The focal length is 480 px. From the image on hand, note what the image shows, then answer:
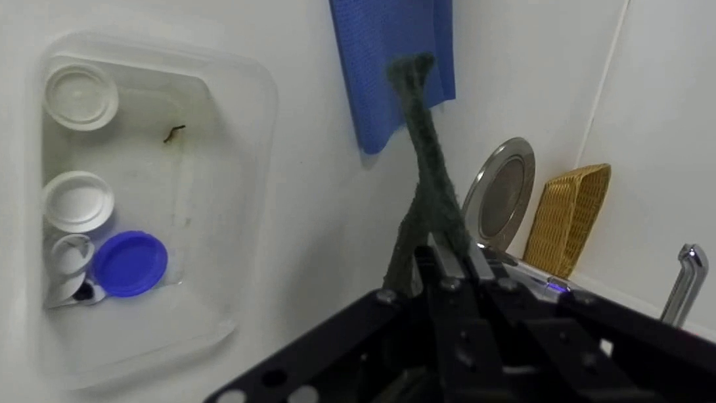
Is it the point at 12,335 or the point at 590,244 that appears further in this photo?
the point at 590,244

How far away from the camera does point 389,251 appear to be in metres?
0.487

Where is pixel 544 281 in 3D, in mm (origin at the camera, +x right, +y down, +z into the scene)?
(224, 96, 569)

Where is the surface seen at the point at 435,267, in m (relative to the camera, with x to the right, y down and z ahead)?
(0.024, 0.020, 0.146)

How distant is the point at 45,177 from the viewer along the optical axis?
0.249 m

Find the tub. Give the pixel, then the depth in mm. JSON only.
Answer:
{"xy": [258, 123], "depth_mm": 327}

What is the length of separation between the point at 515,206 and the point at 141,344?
0.527 metres

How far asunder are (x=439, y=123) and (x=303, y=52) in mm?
188

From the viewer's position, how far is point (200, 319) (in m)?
0.346

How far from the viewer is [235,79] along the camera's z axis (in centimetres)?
30.5

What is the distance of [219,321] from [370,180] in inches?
6.82

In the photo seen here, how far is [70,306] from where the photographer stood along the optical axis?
0.279 metres

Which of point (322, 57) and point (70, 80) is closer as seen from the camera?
point (70, 80)

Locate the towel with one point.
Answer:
[429,156]

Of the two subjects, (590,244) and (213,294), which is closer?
(213,294)

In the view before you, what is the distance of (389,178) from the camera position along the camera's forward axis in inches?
17.71

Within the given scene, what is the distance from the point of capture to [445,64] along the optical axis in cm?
43.7

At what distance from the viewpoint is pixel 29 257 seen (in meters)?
0.255

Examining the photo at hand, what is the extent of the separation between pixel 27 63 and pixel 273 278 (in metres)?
0.217

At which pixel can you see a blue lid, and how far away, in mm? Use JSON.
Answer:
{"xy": [130, 263], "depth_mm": 297}
